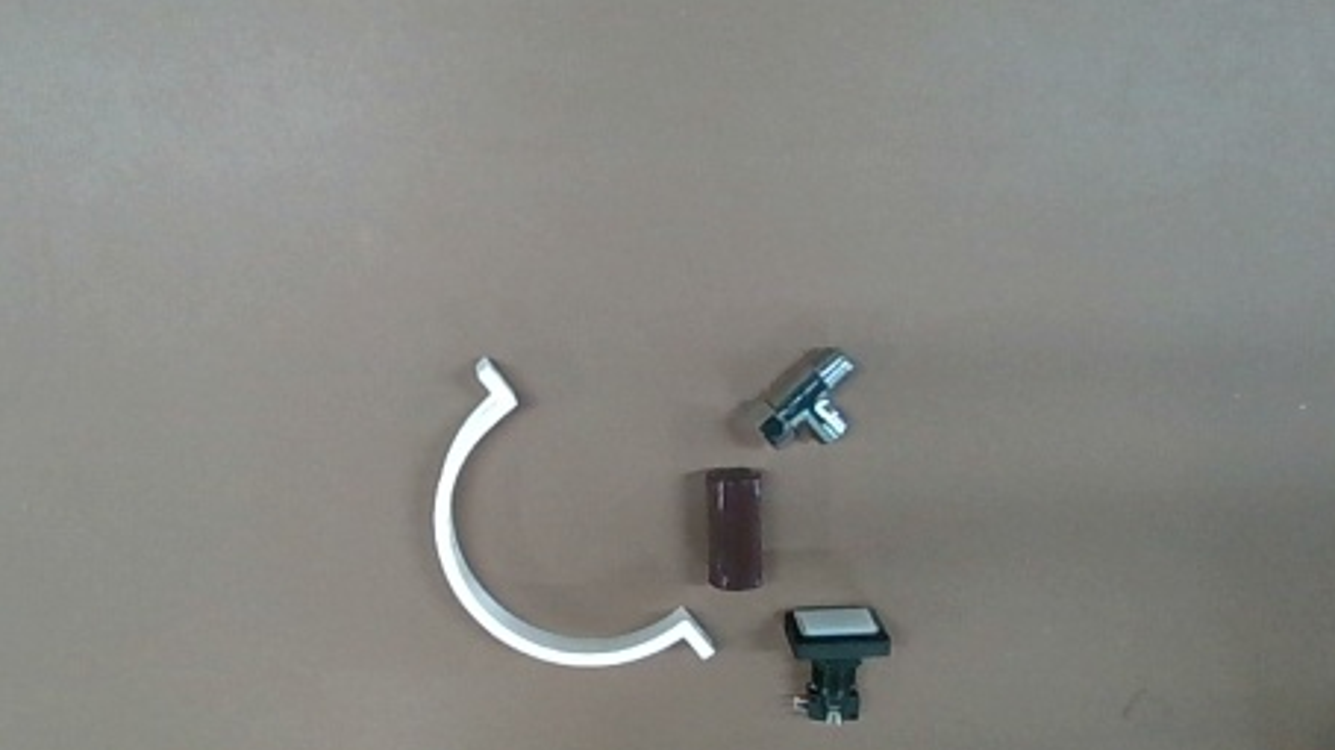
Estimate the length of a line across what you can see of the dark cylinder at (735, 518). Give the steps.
True size ≈ 6.4 cm
Edges: (735, 469), (735, 589)
Apparent size = 589 - 469 = 120 px
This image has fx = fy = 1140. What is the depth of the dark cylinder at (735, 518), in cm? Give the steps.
Distance from the camera = focal length · true size / apparent size = 1140 · 6.4 / 120 = 60.8 cm
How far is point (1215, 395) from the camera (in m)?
0.60
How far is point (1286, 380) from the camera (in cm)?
60.2
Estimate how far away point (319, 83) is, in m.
0.58
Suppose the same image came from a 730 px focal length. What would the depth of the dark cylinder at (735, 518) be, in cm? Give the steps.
Distance from the camera = focal length · true size / apparent size = 730 · 6.4 / 120 = 38.9 cm
